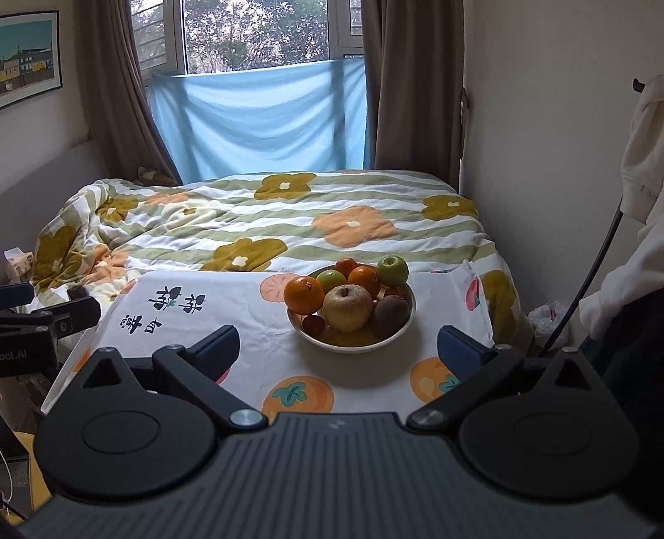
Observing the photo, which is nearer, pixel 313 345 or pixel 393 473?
pixel 393 473

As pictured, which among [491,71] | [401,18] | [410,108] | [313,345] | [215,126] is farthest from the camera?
[215,126]

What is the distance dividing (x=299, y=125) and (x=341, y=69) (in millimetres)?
412

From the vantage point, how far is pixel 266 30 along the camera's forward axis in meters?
1.35

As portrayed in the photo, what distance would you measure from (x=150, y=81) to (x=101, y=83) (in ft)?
1.07

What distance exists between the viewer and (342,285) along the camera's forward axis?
18.52 inches

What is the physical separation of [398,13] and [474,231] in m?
1.11

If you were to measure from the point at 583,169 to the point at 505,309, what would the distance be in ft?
1.52

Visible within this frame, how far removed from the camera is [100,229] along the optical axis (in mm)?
1044

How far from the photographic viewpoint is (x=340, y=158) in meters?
1.78

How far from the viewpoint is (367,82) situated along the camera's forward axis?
1436mm

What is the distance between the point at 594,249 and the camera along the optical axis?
0.62 m

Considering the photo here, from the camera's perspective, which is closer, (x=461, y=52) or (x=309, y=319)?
(x=309, y=319)

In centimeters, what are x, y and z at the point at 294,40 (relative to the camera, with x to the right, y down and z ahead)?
(-22.7, -119.8, 139.9)

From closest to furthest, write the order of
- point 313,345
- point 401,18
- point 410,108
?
1. point 313,345
2. point 401,18
3. point 410,108

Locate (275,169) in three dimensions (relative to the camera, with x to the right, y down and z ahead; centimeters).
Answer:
(-35.8, -51.7, 178.4)

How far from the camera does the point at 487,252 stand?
876mm

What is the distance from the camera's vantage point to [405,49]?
4.073ft

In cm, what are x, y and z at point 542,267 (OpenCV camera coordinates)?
(71.0, 3.9, 89.1)

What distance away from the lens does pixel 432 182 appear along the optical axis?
56.63 inches

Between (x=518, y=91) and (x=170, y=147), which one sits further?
(x=170, y=147)

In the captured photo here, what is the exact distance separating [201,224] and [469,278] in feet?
3.39

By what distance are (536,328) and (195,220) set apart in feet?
4.29
